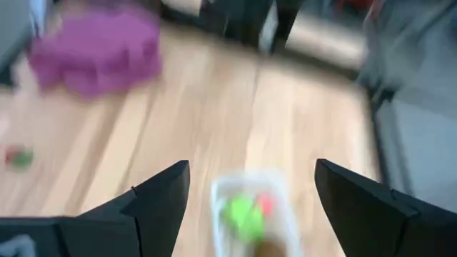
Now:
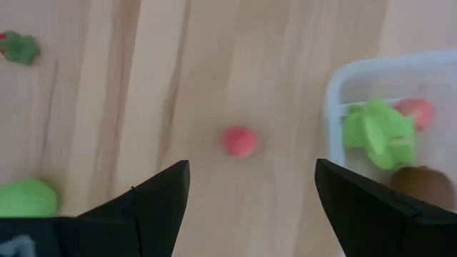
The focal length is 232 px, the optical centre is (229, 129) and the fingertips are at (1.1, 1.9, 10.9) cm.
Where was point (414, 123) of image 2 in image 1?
[261, 212]
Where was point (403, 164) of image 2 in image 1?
[258, 238]
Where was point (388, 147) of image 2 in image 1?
[246, 225]
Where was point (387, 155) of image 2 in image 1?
[246, 231]
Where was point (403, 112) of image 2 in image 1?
[254, 205]
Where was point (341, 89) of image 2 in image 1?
[217, 190]
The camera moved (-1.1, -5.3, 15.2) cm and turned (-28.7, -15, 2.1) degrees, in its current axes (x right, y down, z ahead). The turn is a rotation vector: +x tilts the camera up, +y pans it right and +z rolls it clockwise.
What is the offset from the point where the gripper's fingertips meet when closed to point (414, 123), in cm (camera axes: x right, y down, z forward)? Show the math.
In image 1: (261, 212)
Lens distortion: small
With the camera's turn undone = (261, 212) rotated by (28.7, 15, -2.1) degrees = (326, 91)
Parallax in x = 326 - 414 = -88 px
Pixels from centre = 326 - 229 = 97 px
Depth = (focal length × move right - pixels from centre × move ahead) / parallax = (232 × (-1.1) - 97 × 15.2) / (-88) = (-255.2 - 1474.4) / (-88) = -1729.6 / (-88) = 19.7 cm
Right of the camera ≈ 16.0 cm
Down from the camera ≈ -0.6 cm
From the fingertips = (right, down, depth) - fingertips = (16.0, -0.6, 19.7) - (1.1, 1.9, 10.9) = (14.9, -2.5, 8.8) cm
Is that point where the fingertips would close? no
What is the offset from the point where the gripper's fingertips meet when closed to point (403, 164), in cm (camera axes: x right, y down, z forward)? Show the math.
In image 1: (258, 238)
Lens distortion: small
With the camera's turn undone = (258, 238) rotated by (28.7, 15, -2.1) degrees = (320, 115)
Parallax in x = 320 - 403 = -83 px
Pixels from centre = 320 - 229 = 91 px
Depth = (focal length × move right - pixels from centre × move ahead) / parallax = (232 × (-1.1) - 91 × 15.2) / (-83) = (-255.2 - 1383.2) / (-83) = -1638.4 / (-83) = 19.7 cm
Right of the camera = (x - centre x) × depth / focal length = (403 - 229) × 19.7 / 232 = 14.8 cm
Down from the camera = (y - centre y) × depth / focal length = (164 - 129) × 19.7 / 232 = 3.0 cm
From the fingertips = (right, down, depth) - fingertips = (14.8, 3.0, 19.7) - (1.1, 1.9, 10.9) = (13.7, 1.1, 8.8) cm
Is that point where the fingertips would close? no
